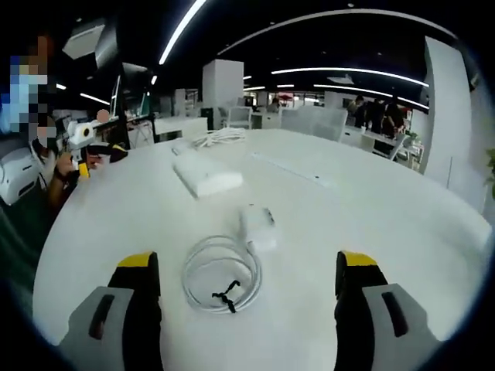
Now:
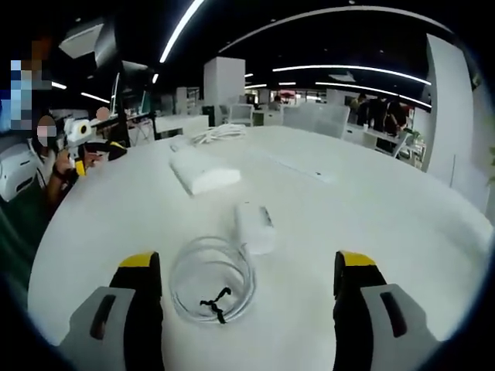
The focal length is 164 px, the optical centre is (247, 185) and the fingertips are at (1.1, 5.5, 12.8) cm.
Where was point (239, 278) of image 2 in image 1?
[247, 273]
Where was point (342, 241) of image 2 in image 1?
[341, 243]
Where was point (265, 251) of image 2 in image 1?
[270, 249]
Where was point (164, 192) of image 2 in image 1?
[169, 194]
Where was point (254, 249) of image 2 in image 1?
[259, 246]
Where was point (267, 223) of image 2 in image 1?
[271, 223]
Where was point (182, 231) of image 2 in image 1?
[187, 232]
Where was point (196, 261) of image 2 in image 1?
[205, 258]
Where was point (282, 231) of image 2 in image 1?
[285, 231]
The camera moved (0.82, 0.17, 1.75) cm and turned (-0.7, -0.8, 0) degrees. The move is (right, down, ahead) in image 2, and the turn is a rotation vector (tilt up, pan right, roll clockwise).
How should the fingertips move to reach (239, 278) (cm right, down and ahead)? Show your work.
Same point in image 1: (247, 273)
Lens distortion: noticeable, but triangulation still works here
With the camera's turn undone = (247, 273) rotated by (0.7, 0.8, 0) degrees = (249, 270)
Disparity in x = 249 - 239 = 10 px
Pixels from centre = 249 - 247 = 2 px
Depth = (focal length × move right - pixels from centre × move ahead) / disparity = (164 × 0.82 - 2 × 1.75) / 10 = (134.48 - 3.5) / 10 = 130.98 / 10 = 13.1 cm
Right of the camera ≈ -0.8 cm
Down from the camera ≈ 8.5 cm
From the fingertips = (right, down, depth) - fingertips = (-0.8, 8.5, 13.1) - (1.1, 5.5, 12.8) = (-1.9, 3.0, 0.3) cm
Is that point where the fingertips would close? no
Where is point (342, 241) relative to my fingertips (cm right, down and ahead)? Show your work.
Same point in image 1: (341, 243)
Lens distortion: too large to triangulate
Estimated depth ≈ 17.1 cm
Right of the camera ≈ 11.8 cm
Down from the camera ≈ 7.1 cm
From the fingertips = (right, down, depth) - fingertips = (11.8, 7.1, 17.1) - (1.1, 5.5, 12.8) = (10.7, 1.6, 4.3) cm
Is that point where the fingertips would close? no
